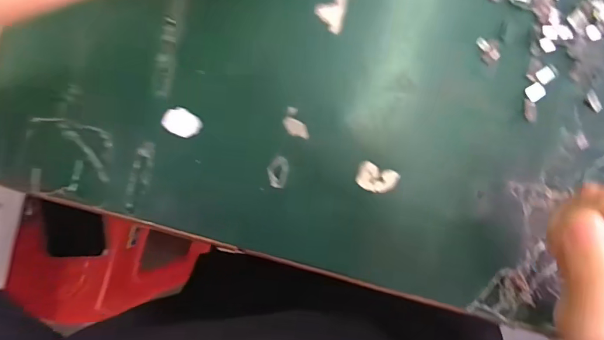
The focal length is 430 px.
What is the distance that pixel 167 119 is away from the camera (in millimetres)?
303

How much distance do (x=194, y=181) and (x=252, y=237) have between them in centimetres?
6.7

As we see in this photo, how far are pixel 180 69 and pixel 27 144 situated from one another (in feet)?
0.356

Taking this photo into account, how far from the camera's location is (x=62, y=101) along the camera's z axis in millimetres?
305

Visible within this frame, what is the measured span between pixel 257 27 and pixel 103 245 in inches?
15.46

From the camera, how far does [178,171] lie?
0.323 m

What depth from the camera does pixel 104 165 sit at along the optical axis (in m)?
0.307

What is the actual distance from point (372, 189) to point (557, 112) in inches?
5.48

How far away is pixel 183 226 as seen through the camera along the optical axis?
32.8 centimetres

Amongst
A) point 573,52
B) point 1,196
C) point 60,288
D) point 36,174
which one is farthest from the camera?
point 60,288

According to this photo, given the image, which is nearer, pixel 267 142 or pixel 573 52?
pixel 573 52

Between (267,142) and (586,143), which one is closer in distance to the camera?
(586,143)

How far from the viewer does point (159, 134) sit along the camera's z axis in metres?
0.307

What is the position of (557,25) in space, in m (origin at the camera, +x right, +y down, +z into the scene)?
(0.174, -0.098, 0.281)

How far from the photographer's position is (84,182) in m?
0.307

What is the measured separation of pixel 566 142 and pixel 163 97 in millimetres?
276

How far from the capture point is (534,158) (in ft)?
0.941

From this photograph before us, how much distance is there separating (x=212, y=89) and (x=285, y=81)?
0.059 m

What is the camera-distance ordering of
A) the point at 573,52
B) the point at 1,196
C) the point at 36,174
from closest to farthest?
the point at 573,52 < the point at 36,174 < the point at 1,196

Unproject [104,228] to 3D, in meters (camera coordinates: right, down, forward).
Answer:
(-0.250, 0.078, 0.590)

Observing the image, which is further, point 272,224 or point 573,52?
point 272,224

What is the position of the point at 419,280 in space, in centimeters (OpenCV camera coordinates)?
(10.2, 9.5, 36.0)

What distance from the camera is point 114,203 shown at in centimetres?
30.3
